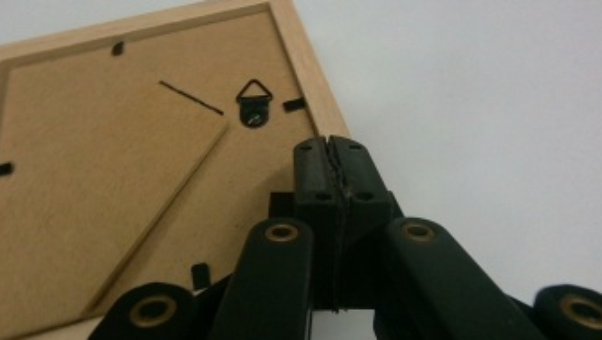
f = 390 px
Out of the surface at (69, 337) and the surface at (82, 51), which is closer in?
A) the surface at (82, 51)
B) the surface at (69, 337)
B) the surface at (69, 337)
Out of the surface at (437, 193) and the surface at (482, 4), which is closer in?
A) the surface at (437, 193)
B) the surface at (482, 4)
A) the surface at (437, 193)
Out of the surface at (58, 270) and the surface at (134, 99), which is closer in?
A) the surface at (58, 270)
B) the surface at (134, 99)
A) the surface at (58, 270)
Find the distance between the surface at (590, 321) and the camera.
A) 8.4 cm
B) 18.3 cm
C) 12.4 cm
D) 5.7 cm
D) 5.7 cm
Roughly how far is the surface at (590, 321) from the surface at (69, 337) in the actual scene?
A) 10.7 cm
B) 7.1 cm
A) 10.7 cm
